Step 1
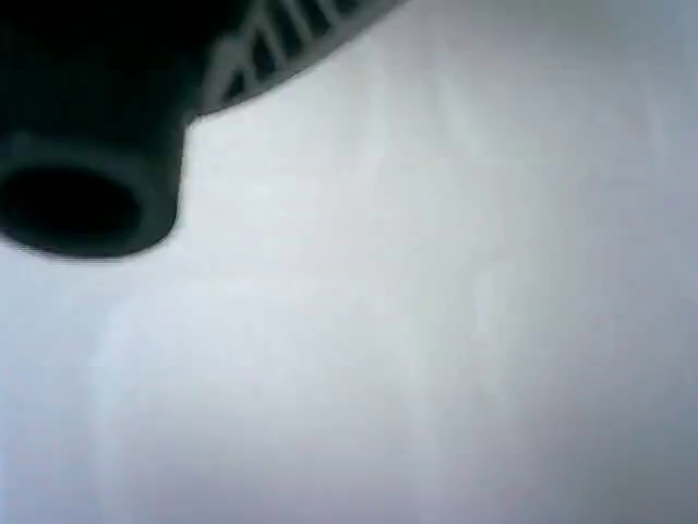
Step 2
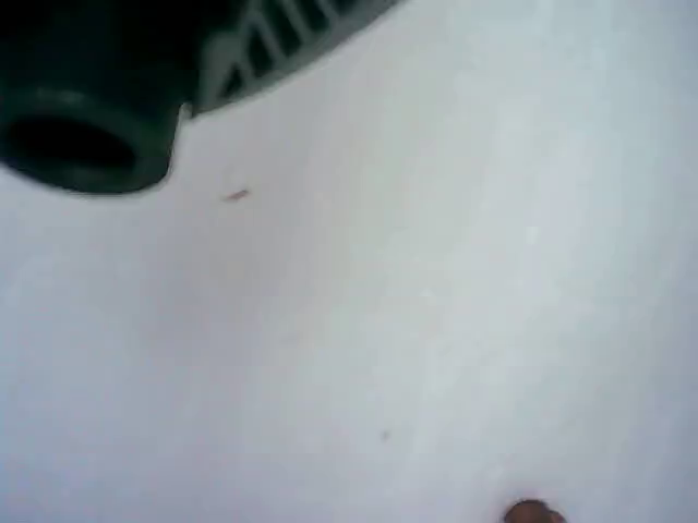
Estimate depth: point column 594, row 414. Point column 594, row 414 is at a depth of 25.0 cm.
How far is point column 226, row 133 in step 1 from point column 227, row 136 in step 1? Measured in 3D, the distance from point column 226, row 133 in step 1 to point column 227, row 136 in step 1 is 0.1 cm.
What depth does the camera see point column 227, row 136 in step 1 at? The distance from the camera to point column 227, row 136 in step 1 is 18.9 cm.
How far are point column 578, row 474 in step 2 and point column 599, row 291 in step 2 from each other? Point column 599, row 291 in step 2 lies at a distance from point column 578, row 474 in step 2 of about 9.3 cm.
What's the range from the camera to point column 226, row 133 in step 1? Point column 226, row 133 in step 1 appears at a camera distance of 18.9 cm.
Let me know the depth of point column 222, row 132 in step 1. The camera sees point column 222, row 132 in step 1 at a depth of 18.9 cm.
